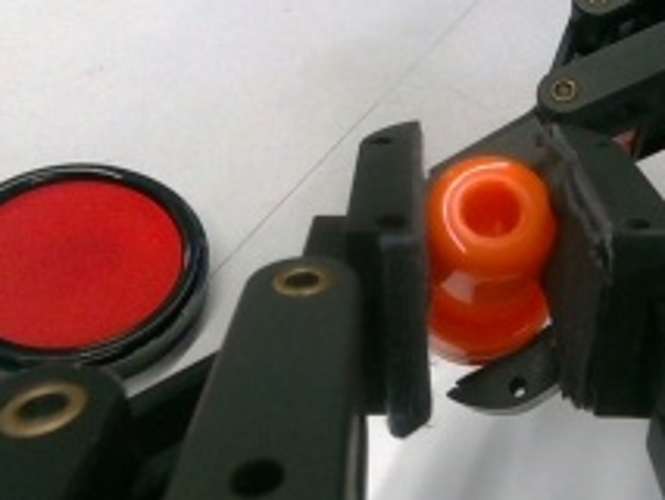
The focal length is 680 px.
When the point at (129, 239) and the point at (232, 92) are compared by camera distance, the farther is the point at (232, 92).
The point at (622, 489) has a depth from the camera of 7.3 inches.
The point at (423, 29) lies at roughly 11.8 inches from the camera.
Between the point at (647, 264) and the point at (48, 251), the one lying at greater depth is the point at (48, 251).
